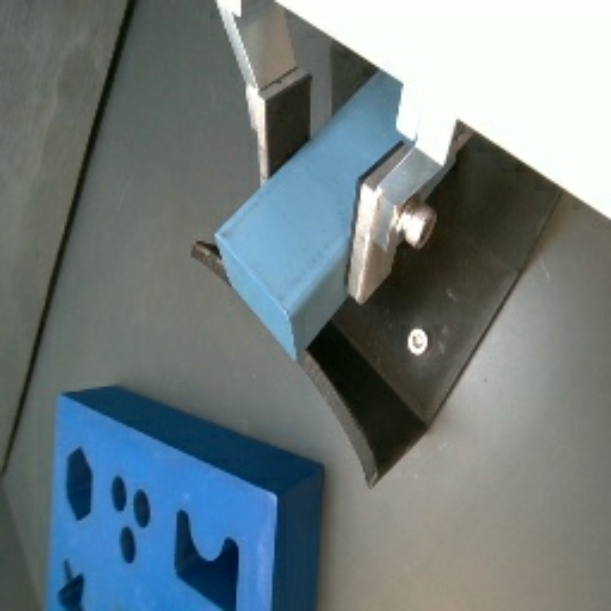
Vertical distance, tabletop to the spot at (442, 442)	0.0 cm
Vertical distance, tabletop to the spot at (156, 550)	5.0 cm
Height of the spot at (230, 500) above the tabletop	5.0 cm
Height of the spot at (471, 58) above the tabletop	13.3 cm
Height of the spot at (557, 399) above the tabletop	0.0 cm
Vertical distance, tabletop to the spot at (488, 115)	13.0 cm
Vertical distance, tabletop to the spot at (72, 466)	4.4 cm
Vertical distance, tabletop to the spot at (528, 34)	13.7 cm
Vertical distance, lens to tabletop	20.5 cm
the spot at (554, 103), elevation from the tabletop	13.4 cm
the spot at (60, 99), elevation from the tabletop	3.2 cm
